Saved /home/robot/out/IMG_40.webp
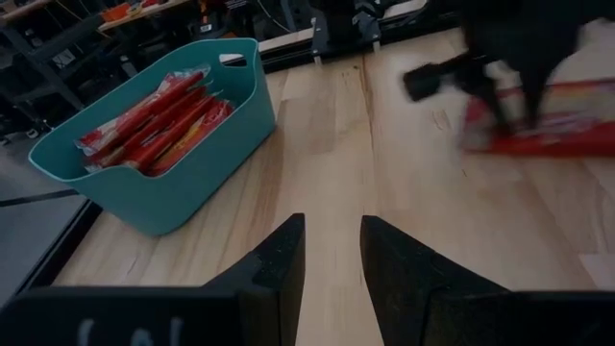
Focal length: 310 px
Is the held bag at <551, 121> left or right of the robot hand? For the held bag at <551, 121>, it's right.
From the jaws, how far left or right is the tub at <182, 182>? Roughly 0.152 m left.
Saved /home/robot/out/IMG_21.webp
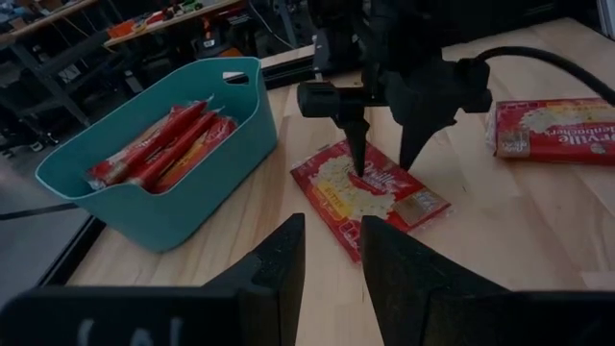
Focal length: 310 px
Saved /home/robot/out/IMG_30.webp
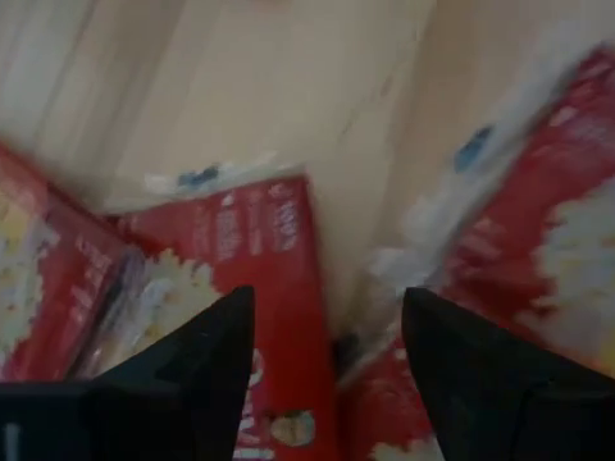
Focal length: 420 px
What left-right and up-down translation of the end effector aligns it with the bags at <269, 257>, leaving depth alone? Just 0.019 m left and 0.001 m up.
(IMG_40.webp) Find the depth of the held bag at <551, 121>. It's 0.312 m away.
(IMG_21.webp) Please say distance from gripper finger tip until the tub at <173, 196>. The fingertips are 0.272 m from the tub at <173, 196>.
